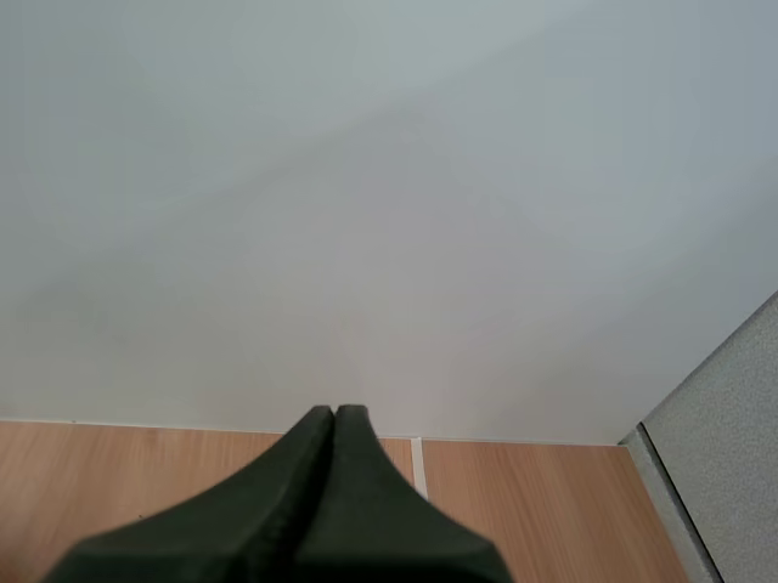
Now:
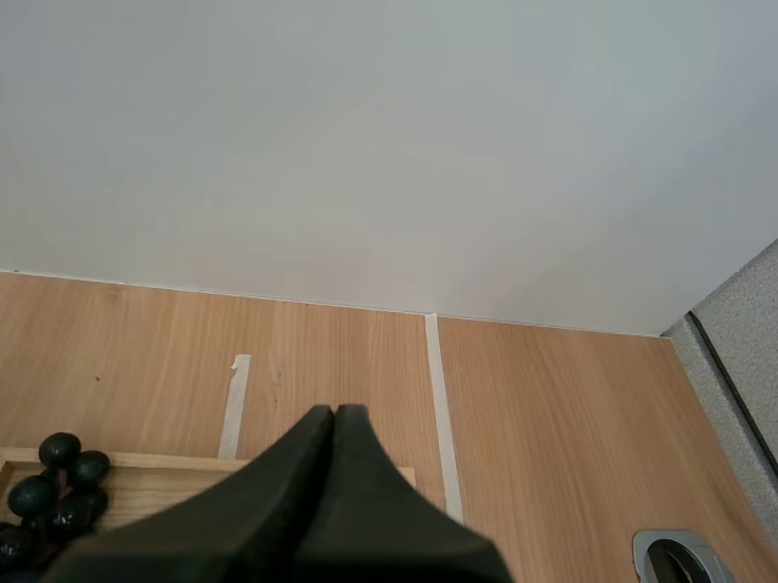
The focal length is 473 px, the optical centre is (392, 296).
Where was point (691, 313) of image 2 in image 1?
[641, 424]
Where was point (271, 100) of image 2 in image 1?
[282, 307]
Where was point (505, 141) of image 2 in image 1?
[459, 322]
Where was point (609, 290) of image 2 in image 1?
[564, 413]
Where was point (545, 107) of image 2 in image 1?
[486, 301]
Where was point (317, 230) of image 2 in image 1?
[318, 383]
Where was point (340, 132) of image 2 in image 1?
[334, 324]
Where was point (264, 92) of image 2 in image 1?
[277, 303]
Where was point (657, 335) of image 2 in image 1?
[614, 444]
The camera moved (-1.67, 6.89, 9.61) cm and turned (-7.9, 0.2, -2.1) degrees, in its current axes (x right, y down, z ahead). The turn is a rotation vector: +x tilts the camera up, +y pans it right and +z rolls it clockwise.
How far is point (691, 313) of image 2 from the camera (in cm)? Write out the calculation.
Match in image 1: (641, 424)
Lens distortion: small
Without the rotation = (641, 424) rotated by (7.9, -0.2, 2.1) degrees = (628, 365)
Parallax in x = 628 - 691 = -63 px
Pixels from centre = 628 - 392 = 236 px
Depth = (focal length * move right - pixels from centre * move ahead) / parallax = (473 * (-1.67) - 236 * 9.61) / (-63) = (-789.91 - 2267.96) / (-63) = -3057.87 / (-63) = 48.5 cm
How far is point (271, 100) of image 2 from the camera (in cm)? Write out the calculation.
Match in image 1: (282, 307)
Lens distortion: small
Without the rotation = (282, 307) rotated by (7.9, -0.2, 2.1) degrees = (280, 237)
Parallax in y = 237 - 100 = 137 px
Pixels from centre = 237 - 296 = -59 px
Depth = (focal length * move down - pixels from centre * move ahead) / parallax = (473 * 6.89 - (-59) * 9.61) / 137 = (3258.97 - (-566.99)) / 137 = 3825.96 / 137 = 27.9 cm
